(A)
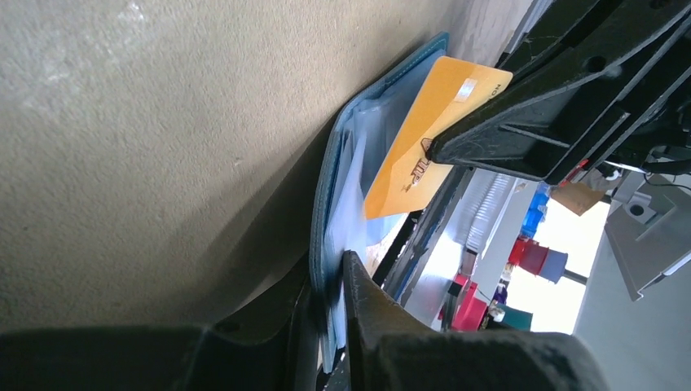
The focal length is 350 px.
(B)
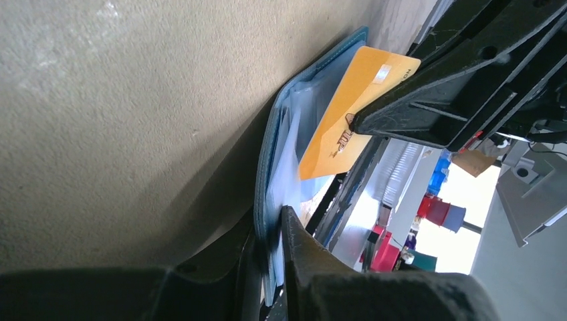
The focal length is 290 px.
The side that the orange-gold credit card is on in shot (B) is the right.
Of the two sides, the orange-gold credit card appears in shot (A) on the right.
